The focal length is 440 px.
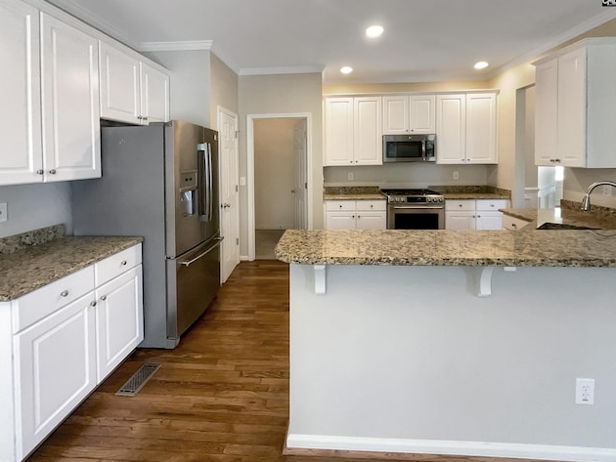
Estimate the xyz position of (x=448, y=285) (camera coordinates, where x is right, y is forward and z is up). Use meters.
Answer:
(0.62, 1.93, -0.24)

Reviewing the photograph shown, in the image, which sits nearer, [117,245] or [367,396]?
[367,396]

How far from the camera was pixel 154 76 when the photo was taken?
400 cm

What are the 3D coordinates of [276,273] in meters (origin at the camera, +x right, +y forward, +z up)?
(-0.40, 5.51, -0.54)

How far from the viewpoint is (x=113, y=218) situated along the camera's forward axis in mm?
3132

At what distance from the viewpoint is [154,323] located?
3.22 metres

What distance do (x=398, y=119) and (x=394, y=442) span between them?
4.95 m

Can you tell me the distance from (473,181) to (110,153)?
5.21 m

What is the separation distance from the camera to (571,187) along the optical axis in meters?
4.35

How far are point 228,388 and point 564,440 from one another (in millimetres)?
1795

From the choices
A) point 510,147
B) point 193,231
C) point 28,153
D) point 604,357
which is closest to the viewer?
point 604,357

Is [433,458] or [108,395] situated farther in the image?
[108,395]

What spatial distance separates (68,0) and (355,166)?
424cm

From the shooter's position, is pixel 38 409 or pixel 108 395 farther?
pixel 108 395

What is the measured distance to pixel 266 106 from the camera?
578 cm

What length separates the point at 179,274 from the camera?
129 inches

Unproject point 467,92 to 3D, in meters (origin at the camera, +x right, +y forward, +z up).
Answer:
(2.22, 6.07, 1.93)

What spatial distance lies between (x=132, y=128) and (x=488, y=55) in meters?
4.14

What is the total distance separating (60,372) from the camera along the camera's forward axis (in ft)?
6.99

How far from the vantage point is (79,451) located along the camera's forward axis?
208 cm

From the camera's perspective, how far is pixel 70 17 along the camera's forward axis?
2.61 m

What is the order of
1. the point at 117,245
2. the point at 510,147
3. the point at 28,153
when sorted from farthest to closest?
the point at 510,147 → the point at 117,245 → the point at 28,153

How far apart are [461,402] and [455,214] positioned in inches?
168
